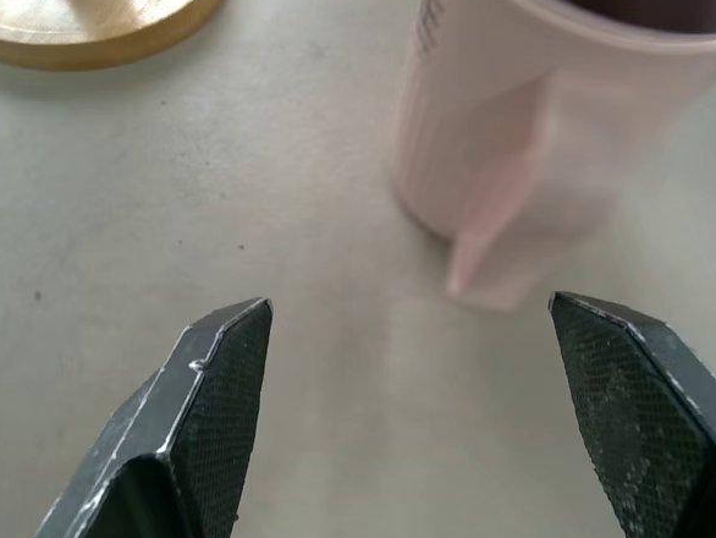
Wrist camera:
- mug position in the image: (516, 99)
